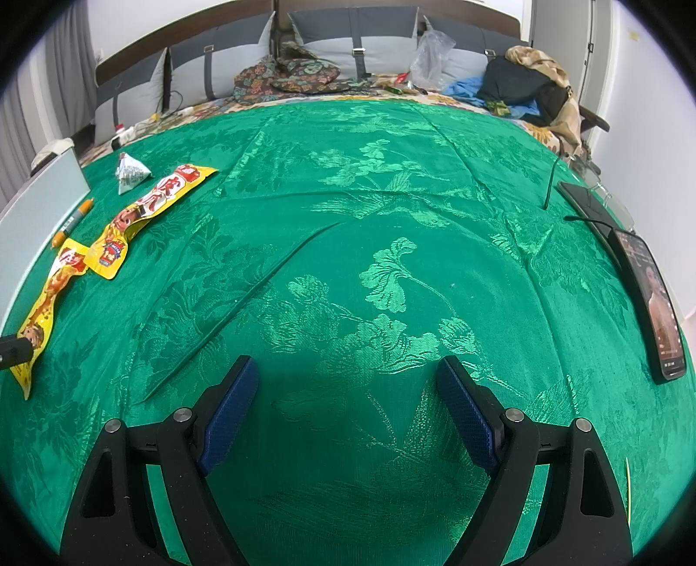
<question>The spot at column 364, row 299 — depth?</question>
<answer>5.6 inches</answer>
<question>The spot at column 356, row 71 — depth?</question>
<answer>33.8 inches</answer>
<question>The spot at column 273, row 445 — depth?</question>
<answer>3.8 inches</answer>
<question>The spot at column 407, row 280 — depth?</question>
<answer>5.9 inches</answer>
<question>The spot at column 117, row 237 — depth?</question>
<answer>6.6 inches</answer>
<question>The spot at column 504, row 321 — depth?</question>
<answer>5.2 inches</answer>
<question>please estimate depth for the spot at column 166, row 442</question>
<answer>2.1 inches</answer>
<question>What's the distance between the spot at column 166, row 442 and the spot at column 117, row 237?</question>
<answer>8.1 inches</answer>
